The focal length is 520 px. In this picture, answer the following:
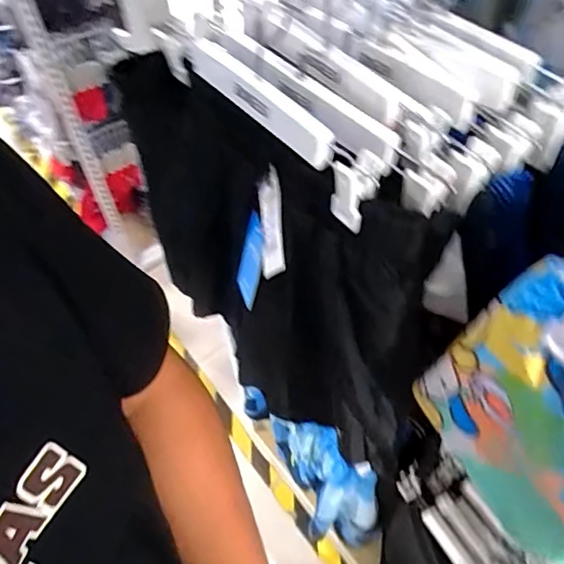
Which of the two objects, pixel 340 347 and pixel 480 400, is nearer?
pixel 480 400

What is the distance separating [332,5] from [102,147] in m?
1.367

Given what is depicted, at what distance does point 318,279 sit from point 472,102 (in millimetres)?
187

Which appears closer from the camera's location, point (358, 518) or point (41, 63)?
point (358, 518)

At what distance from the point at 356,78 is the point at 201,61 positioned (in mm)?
133

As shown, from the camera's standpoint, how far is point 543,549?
0.371m

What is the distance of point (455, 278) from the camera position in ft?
1.391

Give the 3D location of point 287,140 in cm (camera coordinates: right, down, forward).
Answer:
(0.4, -10.5, 38.2)

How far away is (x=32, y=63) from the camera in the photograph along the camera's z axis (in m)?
1.375

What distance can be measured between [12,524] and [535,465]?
0.312 metres

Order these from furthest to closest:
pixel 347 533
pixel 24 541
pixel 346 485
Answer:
pixel 347 533 > pixel 346 485 > pixel 24 541

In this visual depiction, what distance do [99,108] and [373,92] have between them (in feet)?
4.509

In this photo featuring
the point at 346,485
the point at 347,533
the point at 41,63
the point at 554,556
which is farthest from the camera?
the point at 41,63

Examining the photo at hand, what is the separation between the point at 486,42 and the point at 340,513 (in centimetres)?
93.4

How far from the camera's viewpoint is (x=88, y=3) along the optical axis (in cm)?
136.1

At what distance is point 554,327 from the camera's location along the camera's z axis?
278 millimetres

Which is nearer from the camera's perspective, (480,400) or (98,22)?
(480,400)

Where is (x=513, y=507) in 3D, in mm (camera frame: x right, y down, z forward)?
(174, 170, 390)

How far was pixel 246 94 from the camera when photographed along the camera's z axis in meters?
0.399

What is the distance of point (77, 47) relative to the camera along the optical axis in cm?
148.2

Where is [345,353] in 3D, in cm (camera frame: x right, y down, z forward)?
(5.7, 6.3, 46.1)

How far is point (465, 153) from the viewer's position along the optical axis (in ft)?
1.239

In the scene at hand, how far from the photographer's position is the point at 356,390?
1.555 ft
